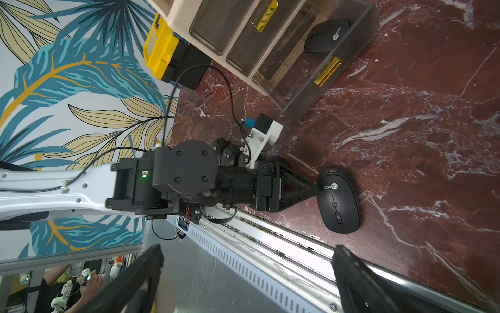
Q: How much jaw opening does the dark grey mouse require in mm? No need to be exact.
A: 58
Q: camera to the dark grey mouse distance pls
I need it in mm. No need to be exact.
A: 274
Q: Which has the larger depth value, the mice or the aluminium rail?
A: aluminium rail
